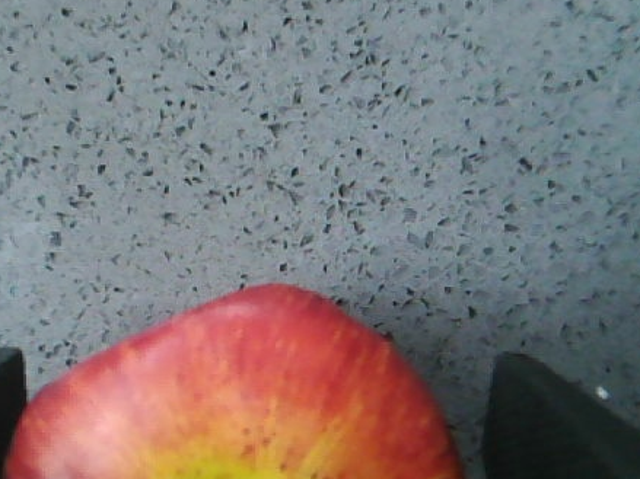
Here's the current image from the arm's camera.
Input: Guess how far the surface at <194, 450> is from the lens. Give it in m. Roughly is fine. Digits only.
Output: 0.09
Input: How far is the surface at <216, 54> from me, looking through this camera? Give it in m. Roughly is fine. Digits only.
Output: 0.16
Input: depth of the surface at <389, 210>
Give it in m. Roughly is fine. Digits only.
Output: 0.16
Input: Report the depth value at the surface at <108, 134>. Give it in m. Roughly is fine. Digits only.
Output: 0.16
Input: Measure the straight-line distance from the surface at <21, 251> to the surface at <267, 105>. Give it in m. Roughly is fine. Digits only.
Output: 0.06
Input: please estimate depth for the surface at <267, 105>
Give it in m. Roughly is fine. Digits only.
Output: 0.16
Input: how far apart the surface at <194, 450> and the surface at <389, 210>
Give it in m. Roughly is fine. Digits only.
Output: 0.08
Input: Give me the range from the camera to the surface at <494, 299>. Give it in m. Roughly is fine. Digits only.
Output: 0.16
